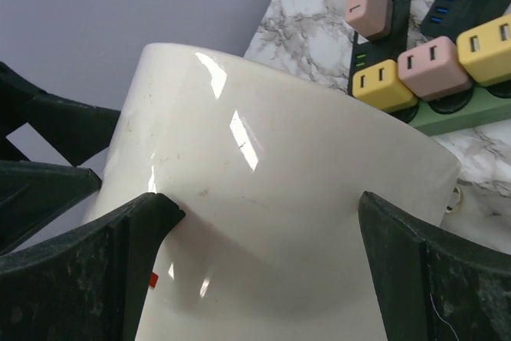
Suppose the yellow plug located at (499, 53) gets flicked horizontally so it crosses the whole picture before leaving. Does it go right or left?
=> left
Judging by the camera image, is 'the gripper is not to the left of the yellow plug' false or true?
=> false
